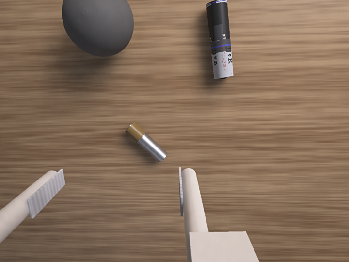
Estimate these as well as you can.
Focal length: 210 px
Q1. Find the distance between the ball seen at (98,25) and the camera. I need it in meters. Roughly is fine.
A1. 0.16

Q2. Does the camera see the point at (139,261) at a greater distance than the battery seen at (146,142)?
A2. yes

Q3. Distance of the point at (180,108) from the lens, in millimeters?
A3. 225

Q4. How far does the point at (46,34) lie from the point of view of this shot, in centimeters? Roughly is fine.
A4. 21

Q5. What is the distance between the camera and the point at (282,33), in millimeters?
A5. 202

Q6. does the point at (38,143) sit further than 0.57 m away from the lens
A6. no

